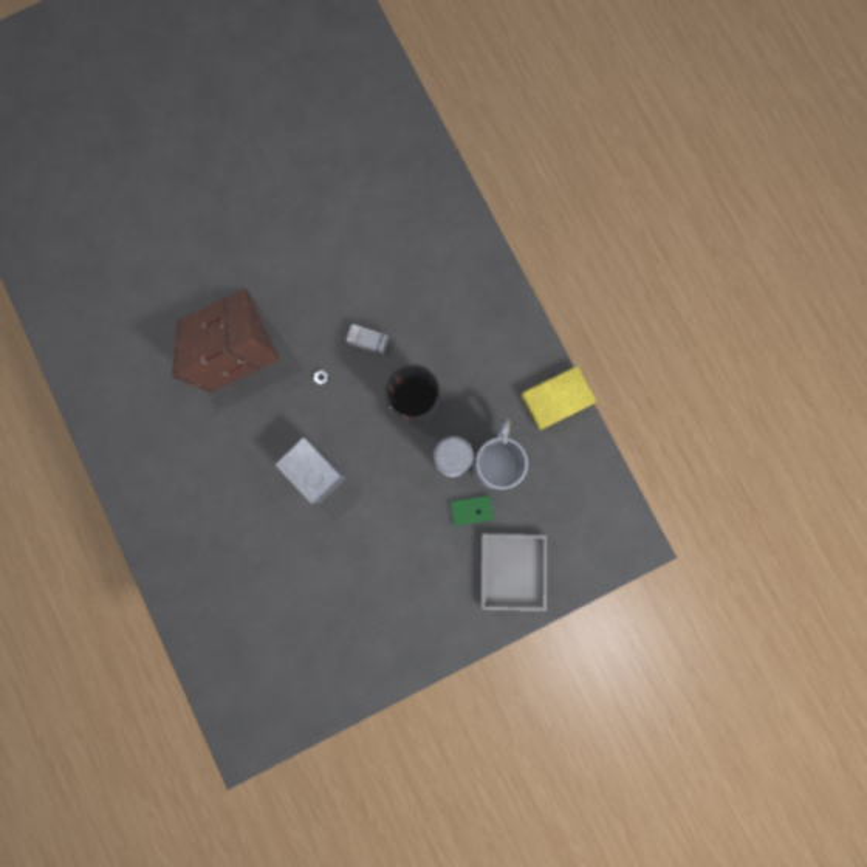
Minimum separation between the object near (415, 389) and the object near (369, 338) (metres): 0.06 m
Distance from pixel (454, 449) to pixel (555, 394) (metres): 0.21 m
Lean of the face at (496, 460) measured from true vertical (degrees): 90 deg
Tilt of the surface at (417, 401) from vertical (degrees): 90 deg
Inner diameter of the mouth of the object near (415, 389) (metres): 0.07 m
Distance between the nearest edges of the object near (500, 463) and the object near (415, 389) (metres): 0.09 m
